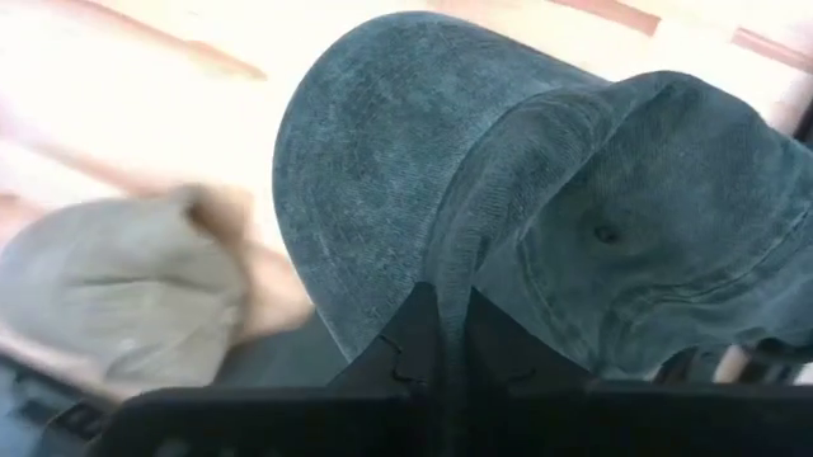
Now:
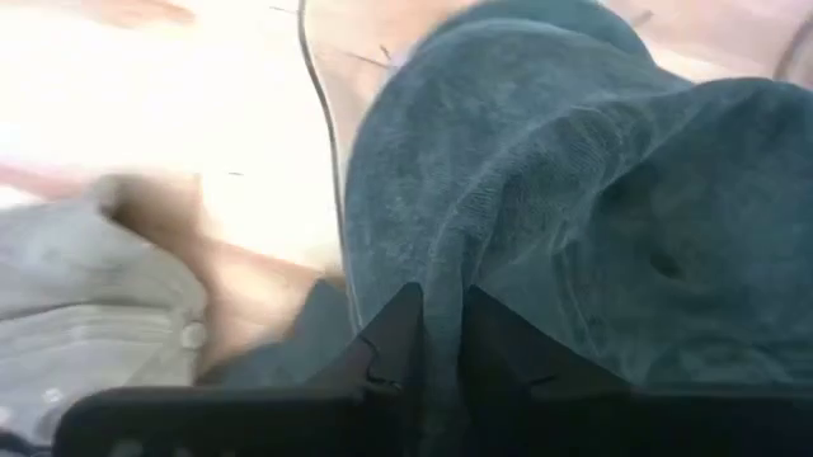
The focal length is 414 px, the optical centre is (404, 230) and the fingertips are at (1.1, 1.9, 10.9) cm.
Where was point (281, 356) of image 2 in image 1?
[296, 340]
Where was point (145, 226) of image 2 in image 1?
[204, 226]
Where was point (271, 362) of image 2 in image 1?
[287, 343]
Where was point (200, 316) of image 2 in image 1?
[237, 301]
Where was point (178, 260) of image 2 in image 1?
[227, 256]
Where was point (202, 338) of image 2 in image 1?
[237, 318]
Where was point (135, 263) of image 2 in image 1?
[197, 254]
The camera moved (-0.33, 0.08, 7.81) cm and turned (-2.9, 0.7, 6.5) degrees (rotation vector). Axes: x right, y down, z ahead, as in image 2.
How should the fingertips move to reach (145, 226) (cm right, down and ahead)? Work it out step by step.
Match in image 1: (204, 226)
Lens distortion: small
Corrected for the turn = (204, 226) rotated by (2.9, -0.7, -6.5) degrees = (197, 228)
Parallax in x = 197 − 145 = 52 px
Pixels from centre = 197 − 404 = -207 px
Depth = (focal length × move right − pixels from centre × move ahead) ÷ parallax = (414 × (-0.33) − (-207) × 7.81) ÷ 52 = (-136.62 − (-1616.67)) ÷ 52 = 1480.05 ÷ 52 = 28.5 cm
Right of the camera ≈ -18.0 cm
Down from the camera ≈ -0.3 cm
From the fingertips = (right, down, depth) − fingertips = (-18.0, -0.3, 28.5) − (1.1, 1.9, 10.9) = (-19.1, -2.2, 17.6) cm
Would closing now pinch that exact spot? no
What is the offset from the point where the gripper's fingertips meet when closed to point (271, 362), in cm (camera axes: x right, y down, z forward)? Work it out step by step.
Match in image 1: (287, 343)
Lens distortion: small
Corrected for the turn = (287, 343) rotated by (2.9, -0.7, -6.5) degrees = (295, 334)
Parallax in y = 334 − 362 = -28 px
Pixels from centre = 334 − 230 = 104 px
Depth = (focal length × move down − pixels from centre × move ahead) ÷ parallax = (414 × 0.08 − 104 × 7.81) ÷ (-28) = (33.12 − 812.24) ÷ (-28) = -779.12 ÷ (-28) = 27.8 cm
Right of the camera = (x − centre x) × depth ÷ focal length = (271 − 404) × 27.8 ÷ 414 = -8.9 cm
Down from the camera = (y − centre y) × depth ÷ focal length = (362 − 230) × 27.8 ÷ 414 = 8.9 cm
From the fingertips = (right, down, depth) − fingertips = (-8.9, 8.9, 27.8) − (1.1, 1.9, 10.9) = (-10.0, 7.0, 16.9) cm
Would closing now pinch that exact spot? no
